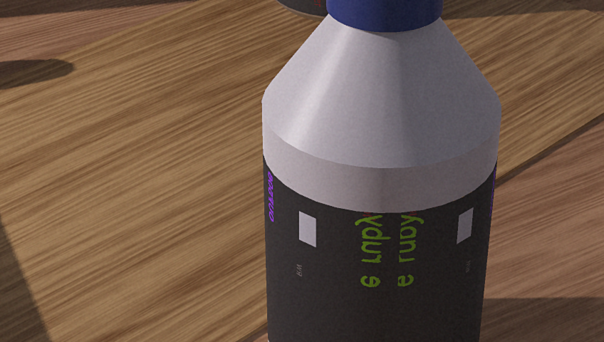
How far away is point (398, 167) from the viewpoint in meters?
0.295

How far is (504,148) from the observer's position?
477mm

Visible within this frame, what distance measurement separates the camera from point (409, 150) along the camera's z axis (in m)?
0.296

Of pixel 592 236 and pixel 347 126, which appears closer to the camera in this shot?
pixel 347 126

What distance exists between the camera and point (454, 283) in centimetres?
32.4

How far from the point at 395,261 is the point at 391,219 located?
0.013m

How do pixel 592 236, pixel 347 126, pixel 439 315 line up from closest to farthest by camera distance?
pixel 347 126 < pixel 439 315 < pixel 592 236

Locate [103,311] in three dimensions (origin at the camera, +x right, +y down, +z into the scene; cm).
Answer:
(-6.6, 4.6, 39.4)

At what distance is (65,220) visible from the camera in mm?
437

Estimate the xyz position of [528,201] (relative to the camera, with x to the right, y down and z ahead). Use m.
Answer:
(0.085, 0.012, 0.449)

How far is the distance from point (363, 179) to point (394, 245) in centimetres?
2.2

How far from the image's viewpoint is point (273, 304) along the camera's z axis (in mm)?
345

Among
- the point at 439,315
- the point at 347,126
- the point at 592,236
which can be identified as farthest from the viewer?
the point at 592,236

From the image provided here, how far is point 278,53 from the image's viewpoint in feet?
1.792

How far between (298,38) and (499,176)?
0.141m

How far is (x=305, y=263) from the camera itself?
32.1 centimetres

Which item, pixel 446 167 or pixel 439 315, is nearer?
pixel 446 167

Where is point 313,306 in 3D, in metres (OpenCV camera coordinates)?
(0.003, 0.037, 0.327)

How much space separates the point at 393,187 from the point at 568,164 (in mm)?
190

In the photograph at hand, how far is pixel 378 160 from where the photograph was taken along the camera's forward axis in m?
0.295

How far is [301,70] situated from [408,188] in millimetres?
42

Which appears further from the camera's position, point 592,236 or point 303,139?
point 592,236
